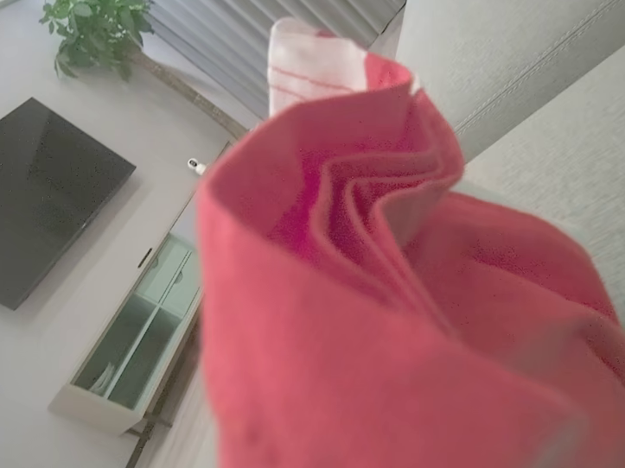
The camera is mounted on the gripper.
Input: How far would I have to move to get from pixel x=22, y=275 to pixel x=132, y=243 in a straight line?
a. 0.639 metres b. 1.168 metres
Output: a. 0.639 metres
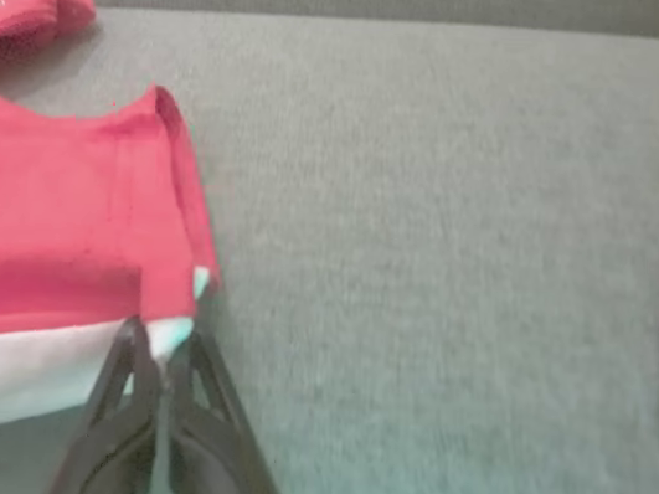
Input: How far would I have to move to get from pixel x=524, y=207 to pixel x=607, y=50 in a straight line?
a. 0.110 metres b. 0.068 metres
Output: a. 0.110 metres
